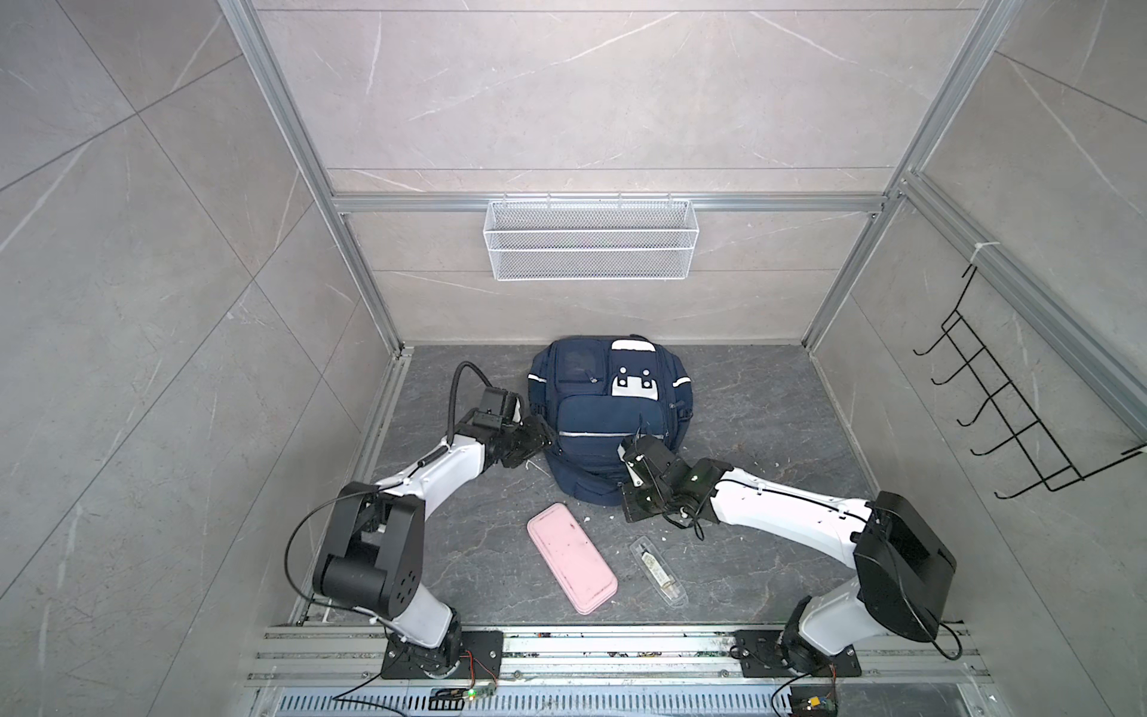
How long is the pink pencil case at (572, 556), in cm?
21.2
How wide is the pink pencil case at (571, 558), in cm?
8.8
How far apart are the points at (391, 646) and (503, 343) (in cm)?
75.6
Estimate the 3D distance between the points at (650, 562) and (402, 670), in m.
0.466
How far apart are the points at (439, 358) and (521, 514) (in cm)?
52.8
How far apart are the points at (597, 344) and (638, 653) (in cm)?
67.3
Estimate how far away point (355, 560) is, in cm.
46.1
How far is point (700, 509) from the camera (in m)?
0.604
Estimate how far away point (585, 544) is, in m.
0.848
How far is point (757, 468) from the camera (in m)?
0.990
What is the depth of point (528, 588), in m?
0.823
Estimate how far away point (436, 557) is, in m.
0.860
